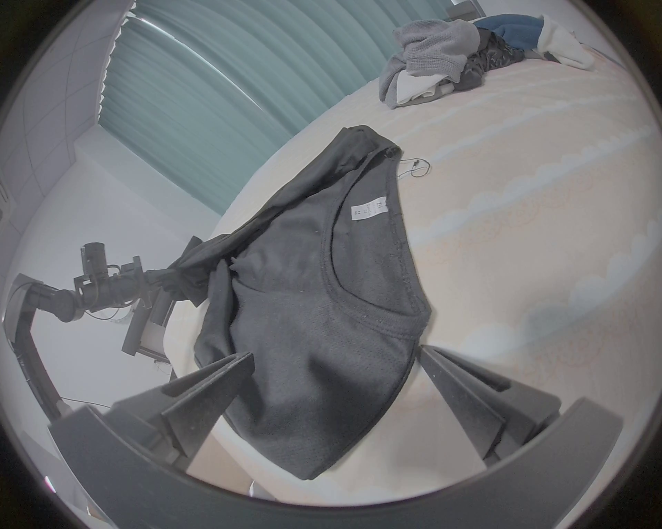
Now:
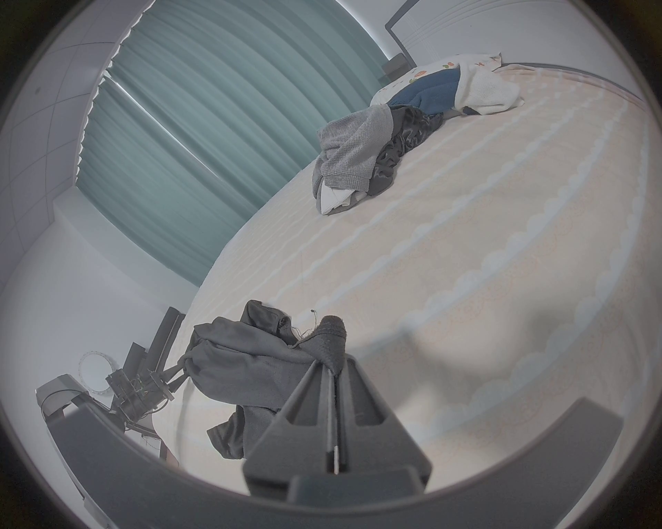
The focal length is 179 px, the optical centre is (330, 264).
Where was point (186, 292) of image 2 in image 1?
[211, 222]
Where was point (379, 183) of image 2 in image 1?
[472, 78]
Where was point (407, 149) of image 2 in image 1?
[491, 67]
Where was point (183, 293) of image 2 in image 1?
[208, 223]
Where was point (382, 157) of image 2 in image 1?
[471, 60]
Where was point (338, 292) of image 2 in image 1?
[442, 151]
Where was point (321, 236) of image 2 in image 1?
[399, 120]
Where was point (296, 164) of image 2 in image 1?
[341, 92]
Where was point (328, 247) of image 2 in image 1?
[413, 124]
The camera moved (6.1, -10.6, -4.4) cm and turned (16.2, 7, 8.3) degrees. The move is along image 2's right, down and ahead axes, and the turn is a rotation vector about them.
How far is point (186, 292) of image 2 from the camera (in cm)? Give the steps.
Same point in image 1: (211, 222)
Lens distortion: too large to triangulate
Depth ≈ 208.4 cm
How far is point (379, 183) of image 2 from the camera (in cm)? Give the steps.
Same point in image 1: (472, 78)
Lens distortion: too large to triangulate
Depth ≈ 27.1 cm
